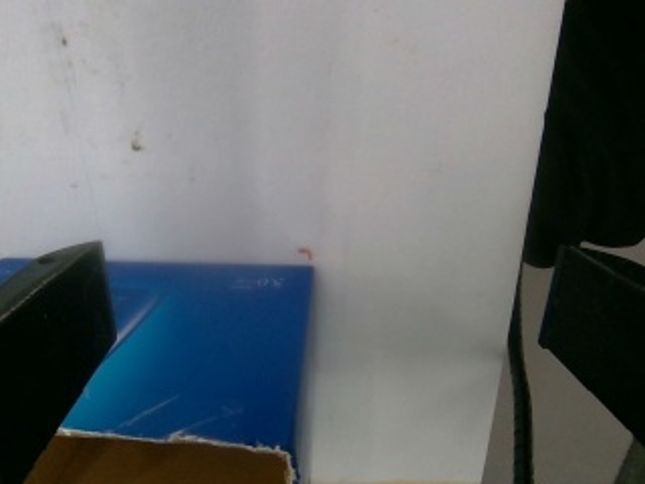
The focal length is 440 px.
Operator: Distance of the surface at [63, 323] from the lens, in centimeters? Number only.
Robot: 7.5
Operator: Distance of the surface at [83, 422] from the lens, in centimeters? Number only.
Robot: 16.9
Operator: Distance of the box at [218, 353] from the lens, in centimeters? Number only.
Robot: 21.4
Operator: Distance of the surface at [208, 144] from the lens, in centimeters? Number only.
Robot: 27.9
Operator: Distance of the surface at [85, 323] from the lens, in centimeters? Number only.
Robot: 8.3
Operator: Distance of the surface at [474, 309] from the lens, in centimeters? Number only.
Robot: 31.9
